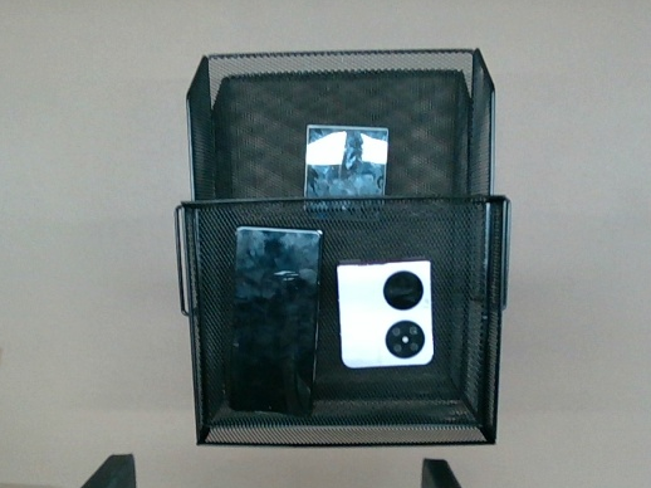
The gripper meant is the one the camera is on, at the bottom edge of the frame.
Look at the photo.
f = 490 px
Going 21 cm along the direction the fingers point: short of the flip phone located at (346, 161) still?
Yep.
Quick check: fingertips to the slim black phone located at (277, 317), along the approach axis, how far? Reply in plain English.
The axial distance from the jaws to the slim black phone located at (277, 317) is 25.2 cm.
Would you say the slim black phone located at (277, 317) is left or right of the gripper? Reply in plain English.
To grasp the slim black phone located at (277, 317), the jaws have to slide left.
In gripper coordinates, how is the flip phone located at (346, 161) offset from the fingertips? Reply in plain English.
The hand-frame displacement from the fingertips to the flip phone located at (346, 161) is 4.6 cm to the right, 15.3 cm up and 35.6 cm forward.
